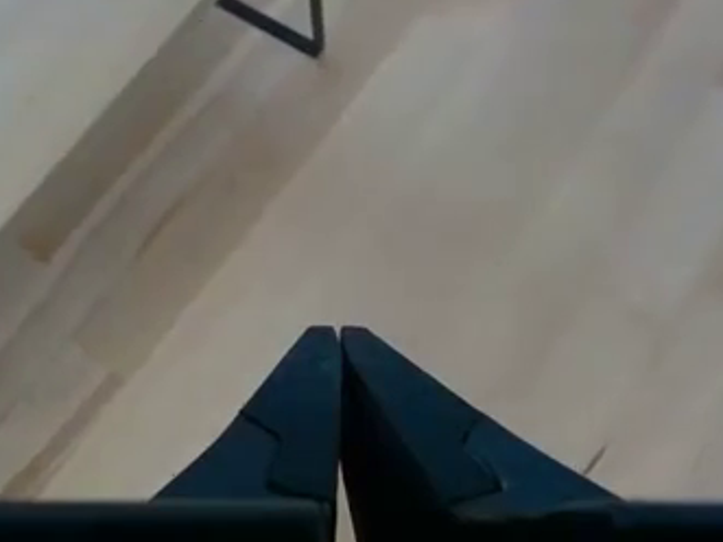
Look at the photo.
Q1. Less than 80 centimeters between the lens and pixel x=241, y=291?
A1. yes

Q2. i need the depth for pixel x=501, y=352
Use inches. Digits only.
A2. 17

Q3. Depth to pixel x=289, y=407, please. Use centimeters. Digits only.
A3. 8

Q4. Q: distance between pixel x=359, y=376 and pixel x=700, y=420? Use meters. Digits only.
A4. 0.39

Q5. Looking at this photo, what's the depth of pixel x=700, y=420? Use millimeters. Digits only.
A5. 423

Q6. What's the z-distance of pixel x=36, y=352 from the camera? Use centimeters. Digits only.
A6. 41

